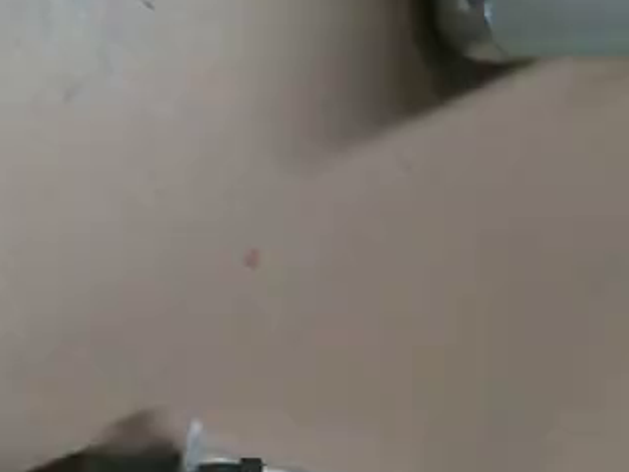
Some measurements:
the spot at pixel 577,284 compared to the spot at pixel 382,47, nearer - The spot at pixel 382,47
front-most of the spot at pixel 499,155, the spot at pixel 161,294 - The spot at pixel 161,294
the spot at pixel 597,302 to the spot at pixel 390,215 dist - 12.2 cm
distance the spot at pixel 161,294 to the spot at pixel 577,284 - 17.3 cm
